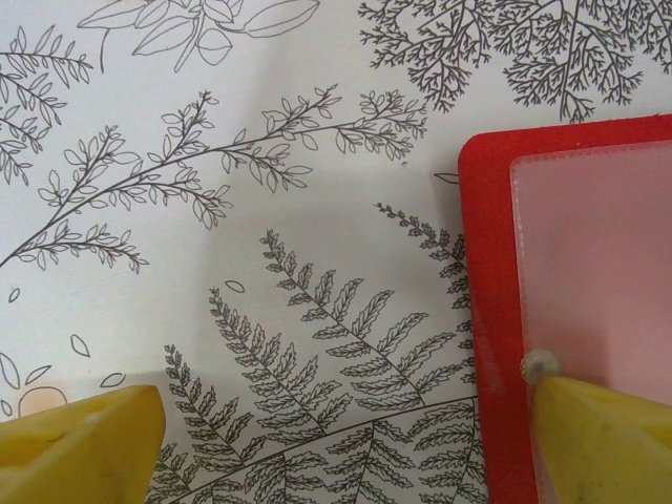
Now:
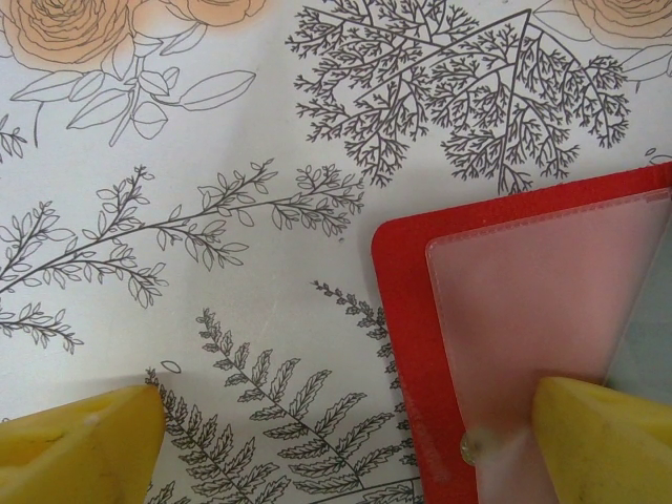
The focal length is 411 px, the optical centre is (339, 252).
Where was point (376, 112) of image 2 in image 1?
[439, 40]
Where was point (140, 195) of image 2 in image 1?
[204, 120]
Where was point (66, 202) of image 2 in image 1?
[132, 126]
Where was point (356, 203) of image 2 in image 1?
[419, 128]
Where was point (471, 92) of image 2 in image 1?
[534, 20]
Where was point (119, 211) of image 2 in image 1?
[183, 135]
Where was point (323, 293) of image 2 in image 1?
[386, 215]
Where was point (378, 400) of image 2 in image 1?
[440, 320]
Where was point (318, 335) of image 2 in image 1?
[381, 256]
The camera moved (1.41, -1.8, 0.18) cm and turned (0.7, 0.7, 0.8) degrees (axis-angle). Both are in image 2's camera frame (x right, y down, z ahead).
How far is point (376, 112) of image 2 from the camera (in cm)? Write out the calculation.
In image 1: (439, 40)
Lens distortion: small
Corrected for the turn = (439, 40) rotated by (-0.7, -0.7, -0.8) degrees = (430, 46)
Parallax in y = 46 − 112 = -66 px
Pixels from centre = 46 − 252 = -206 px
Depth = (focal length × move down − pixels from centre × move ahead) ÷ parallax = (411 × (-1.8) − (-206) × 0.18) ÷ (-66) = (-739.8 − (-37.08)) ÷ (-66) = -702.72 ÷ (-66) = 10.6 cm
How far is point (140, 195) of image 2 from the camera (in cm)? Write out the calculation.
In image 1: (204, 120)
Lens distortion: small
Corrected for the turn = (204, 120) rotated by (-0.7, -0.7, -0.8) degrees = (197, 127)
Parallax in y = 127 − 195 = -68 px
Pixels from centre = 127 − 252 = -125 px
Depth = (focal length × move down − pixels from centre × move ahead) ÷ parallax = (411 × (-1.8) − (-125) × 0.18) ÷ (-68) = (-739.8 − (-22.5)) ÷ (-68) = -717.3 ÷ (-68) = 10.5 cm
